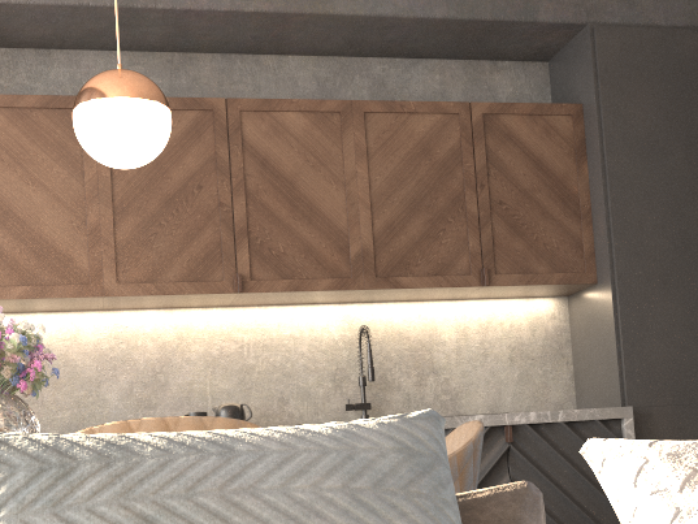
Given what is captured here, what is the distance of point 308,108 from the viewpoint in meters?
5.25

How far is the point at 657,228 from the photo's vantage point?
5.35 metres

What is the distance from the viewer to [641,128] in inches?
214

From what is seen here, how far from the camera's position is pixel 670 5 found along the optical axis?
5.62 m

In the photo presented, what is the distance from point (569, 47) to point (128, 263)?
239 cm

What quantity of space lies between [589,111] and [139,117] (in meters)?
3.16

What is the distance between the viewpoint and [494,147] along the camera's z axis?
17.8 ft

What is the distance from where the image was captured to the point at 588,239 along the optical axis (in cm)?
543

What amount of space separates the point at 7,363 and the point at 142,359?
2.60 m

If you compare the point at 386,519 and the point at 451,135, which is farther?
the point at 451,135

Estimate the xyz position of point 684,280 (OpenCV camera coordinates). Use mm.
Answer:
(1560, 85, 5331)

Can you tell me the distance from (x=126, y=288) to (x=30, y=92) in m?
1.08

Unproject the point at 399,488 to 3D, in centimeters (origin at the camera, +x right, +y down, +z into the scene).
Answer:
(5, 22, 112)

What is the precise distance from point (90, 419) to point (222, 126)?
55.8 inches

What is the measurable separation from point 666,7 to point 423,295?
180 cm

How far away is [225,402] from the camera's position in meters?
5.25

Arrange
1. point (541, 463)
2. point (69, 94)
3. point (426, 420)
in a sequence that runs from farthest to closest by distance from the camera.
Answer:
point (69, 94), point (541, 463), point (426, 420)

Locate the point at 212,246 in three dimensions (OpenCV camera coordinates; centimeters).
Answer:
(-59, -6, 503)

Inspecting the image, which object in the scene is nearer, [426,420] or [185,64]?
[426,420]

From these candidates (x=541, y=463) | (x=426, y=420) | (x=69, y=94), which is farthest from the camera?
(x=69, y=94)

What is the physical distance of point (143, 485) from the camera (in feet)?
3.50

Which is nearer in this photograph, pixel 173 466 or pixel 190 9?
pixel 173 466

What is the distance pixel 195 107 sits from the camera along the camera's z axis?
5138mm
